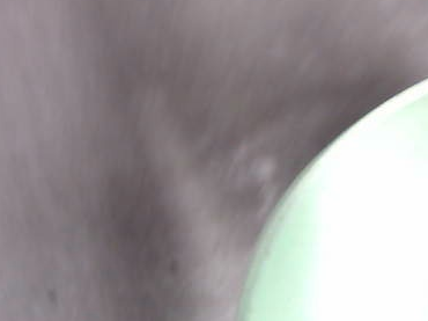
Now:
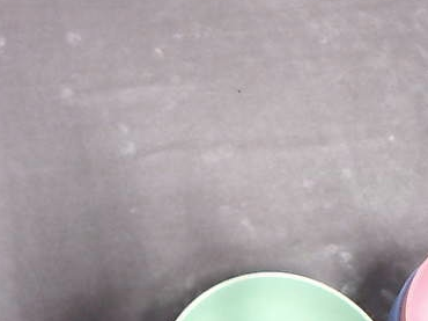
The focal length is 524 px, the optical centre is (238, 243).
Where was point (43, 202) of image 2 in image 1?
[54, 52]
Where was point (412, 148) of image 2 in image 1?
out of view
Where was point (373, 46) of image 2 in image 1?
out of view
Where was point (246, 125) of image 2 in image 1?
out of view
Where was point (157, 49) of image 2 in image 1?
out of view
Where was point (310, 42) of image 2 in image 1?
out of view
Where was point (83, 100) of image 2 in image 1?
out of view
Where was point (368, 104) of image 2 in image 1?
out of view
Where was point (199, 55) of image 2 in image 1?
out of view
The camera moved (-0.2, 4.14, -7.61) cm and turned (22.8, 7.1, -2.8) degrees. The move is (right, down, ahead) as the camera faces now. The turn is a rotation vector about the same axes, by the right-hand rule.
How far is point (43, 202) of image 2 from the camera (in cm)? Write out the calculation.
In image 1: (54, 52)
Lens distortion: small
With the camera's turn undone = (54, 52) rotated by (-22.8, -7.1, 2.8) degrees = (-4, 255)
Parallax in y = 255 - 202 = 53 px
Pixels from centre = 255 - 243 = 12 px
Depth = (focal length * move down - pixels from centre * move ahead) / parallax = (524 * 4.14 - 12 * (-7.61)) / 53 = (2169.36 - (-91.32)) / 53 = 2260.68 / 53 = 42.7 cm
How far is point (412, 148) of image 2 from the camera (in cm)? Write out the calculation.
In image 1: out of view, so can't triangulate
Depth ~ 52.2 cm
